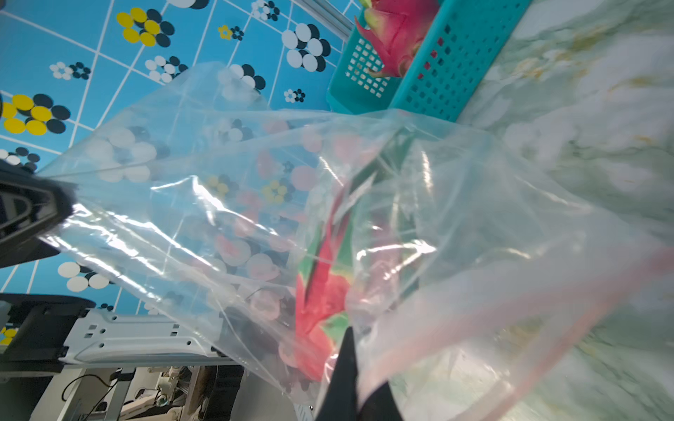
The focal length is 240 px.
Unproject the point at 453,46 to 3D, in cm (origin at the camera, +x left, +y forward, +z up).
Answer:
(-9.4, 21.7, 13.7)

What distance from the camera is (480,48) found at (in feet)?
0.783

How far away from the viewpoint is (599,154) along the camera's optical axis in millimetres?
170

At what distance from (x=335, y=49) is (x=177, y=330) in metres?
0.760

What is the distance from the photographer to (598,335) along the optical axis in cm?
14.6

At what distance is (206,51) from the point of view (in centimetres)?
58.6

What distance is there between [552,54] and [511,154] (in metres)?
0.095

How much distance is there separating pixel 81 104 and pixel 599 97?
0.845 metres

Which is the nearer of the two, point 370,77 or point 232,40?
point 370,77

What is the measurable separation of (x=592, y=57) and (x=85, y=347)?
659 millimetres

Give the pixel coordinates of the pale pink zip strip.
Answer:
(615, 282)

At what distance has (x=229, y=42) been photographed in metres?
0.604

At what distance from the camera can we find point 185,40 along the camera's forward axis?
0.564m

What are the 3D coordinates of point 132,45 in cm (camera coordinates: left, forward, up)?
(48.9, 52.6, 33.4)

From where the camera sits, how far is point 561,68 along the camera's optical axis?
0.679 feet

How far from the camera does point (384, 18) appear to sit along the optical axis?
0.304 metres

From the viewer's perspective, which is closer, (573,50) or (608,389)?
(608,389)

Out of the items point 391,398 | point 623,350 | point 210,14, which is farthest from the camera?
point 210,14
